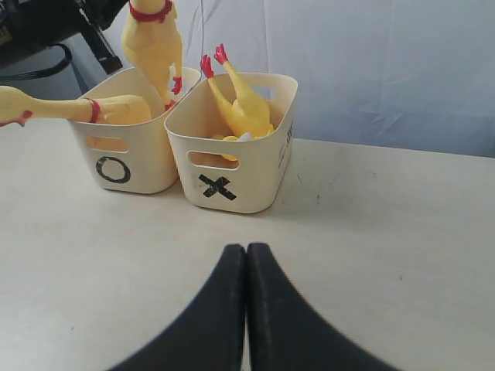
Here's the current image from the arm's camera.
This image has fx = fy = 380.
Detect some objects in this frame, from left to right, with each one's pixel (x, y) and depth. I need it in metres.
1. yellow rubber chicken: [16, 106]; 0.534 m
2. cream plastic bin: [138, 158]; 0.603 m
3. yellow rubber chicken: [151, 42]; 0.531 m
4. cream plastic bin: [247, 177]; 0.544 m
5. yellow rubber chicken: [247, 117]; 0.657 m

